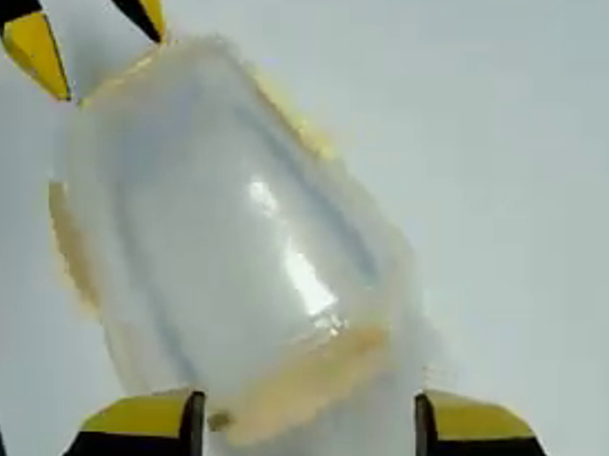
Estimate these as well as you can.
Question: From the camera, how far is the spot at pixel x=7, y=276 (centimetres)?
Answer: Roughly 28.1 centimetres

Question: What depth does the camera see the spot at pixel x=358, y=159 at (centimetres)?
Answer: Roughly 25.7 centimetres

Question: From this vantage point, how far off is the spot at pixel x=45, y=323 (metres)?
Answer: Roughly 0.256 metres

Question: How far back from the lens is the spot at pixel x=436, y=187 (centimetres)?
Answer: Roughly 23.8 centimetres

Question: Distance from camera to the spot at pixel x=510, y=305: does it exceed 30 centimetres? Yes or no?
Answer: No

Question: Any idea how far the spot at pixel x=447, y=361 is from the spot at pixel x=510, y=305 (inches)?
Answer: Roughly 1.5 inches

